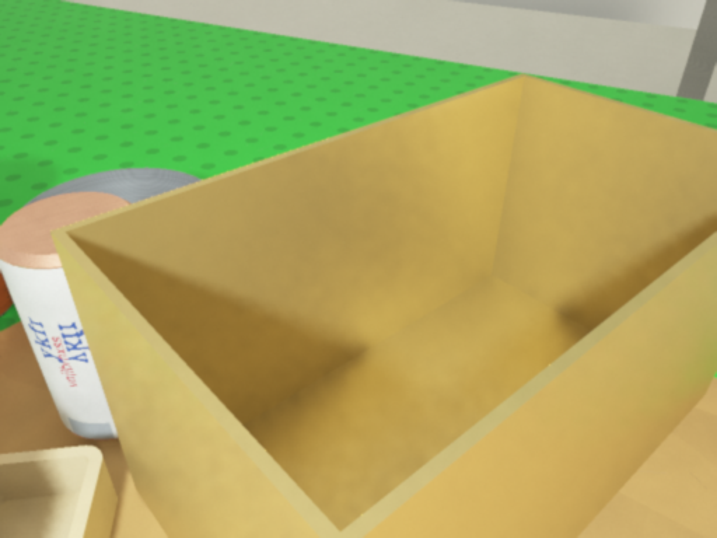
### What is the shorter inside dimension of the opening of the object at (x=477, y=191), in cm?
15.5

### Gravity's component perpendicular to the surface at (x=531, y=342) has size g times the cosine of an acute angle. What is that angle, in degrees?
0

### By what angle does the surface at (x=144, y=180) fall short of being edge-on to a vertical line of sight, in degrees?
21

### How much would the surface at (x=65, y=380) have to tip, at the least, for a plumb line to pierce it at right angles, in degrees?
90

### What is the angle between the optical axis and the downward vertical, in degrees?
55

